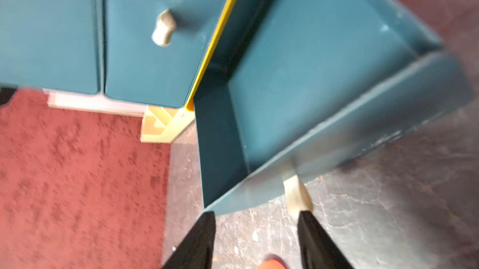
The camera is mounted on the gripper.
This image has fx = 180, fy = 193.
Question: For this frame, decide whether the end effector is aligned with the drawer located at (150, 73) to within 50 millimeters. Yes or no?
Answer: No

Question: Is the white handle located at (166, 24) inside 53 millimeters of the manipulator's finger tips? Yes or no?
Answer: No

Question: Would moving the gripper 60 millimeters in its pointing direction leave it still before the drawer located at (150, 73)? Yes or no?
Answer: Yes

